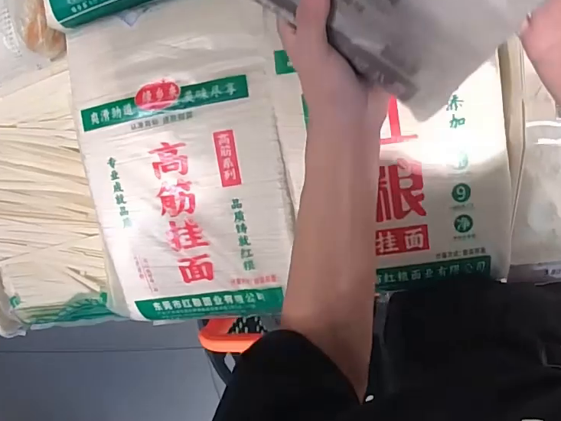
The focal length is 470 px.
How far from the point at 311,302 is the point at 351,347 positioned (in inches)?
2.25

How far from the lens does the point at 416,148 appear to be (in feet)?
1.504

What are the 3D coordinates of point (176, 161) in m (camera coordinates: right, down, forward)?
(-0.115, -0.054, 0.509)

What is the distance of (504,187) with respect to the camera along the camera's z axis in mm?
458

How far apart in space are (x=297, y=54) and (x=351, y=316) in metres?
0.211

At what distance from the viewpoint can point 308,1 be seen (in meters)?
0.270

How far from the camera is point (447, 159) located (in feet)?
1.493

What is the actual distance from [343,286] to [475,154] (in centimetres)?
20.4

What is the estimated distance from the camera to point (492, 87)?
0.432m

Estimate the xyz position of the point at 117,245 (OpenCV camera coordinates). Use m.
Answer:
(-0.201, 0.038, 0.554)

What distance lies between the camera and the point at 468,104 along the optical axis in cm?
43.5

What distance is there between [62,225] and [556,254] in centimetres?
65.7

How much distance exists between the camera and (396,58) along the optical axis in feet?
0.942

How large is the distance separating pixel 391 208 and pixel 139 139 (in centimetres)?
28.4

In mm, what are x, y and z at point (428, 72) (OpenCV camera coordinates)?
(93, -91, 287)

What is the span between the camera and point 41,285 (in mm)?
630

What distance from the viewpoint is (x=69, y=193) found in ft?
1.909
